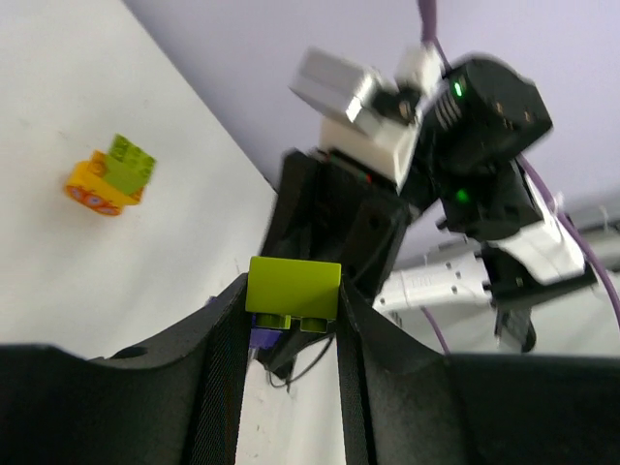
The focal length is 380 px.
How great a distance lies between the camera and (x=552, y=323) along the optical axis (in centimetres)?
123.0

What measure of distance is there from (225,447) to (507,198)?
0.886 feet

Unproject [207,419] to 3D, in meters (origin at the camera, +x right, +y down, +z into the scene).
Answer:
(-0.022, 0.040, 0.082)

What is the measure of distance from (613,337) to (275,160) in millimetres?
1247

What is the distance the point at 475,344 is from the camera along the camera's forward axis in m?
1.353

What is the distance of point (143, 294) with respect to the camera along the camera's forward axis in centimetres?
44.9

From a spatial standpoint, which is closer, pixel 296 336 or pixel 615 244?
pixel 296 336

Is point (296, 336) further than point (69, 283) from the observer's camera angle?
No

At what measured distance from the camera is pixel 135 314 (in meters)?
0.431

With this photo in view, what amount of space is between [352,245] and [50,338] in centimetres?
31.5

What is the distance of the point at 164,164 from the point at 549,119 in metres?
0.471

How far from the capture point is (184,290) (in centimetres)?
50.2

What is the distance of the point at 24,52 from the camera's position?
1.357 ft

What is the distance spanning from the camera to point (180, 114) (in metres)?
0.602

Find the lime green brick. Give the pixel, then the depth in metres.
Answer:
(294, 289), 0.128 metres

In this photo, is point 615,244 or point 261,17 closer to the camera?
point 261,17

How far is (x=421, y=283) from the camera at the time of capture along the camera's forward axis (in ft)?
1.773

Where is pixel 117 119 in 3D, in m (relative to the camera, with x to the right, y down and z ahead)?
(-0.250, -0.151, 0.493)
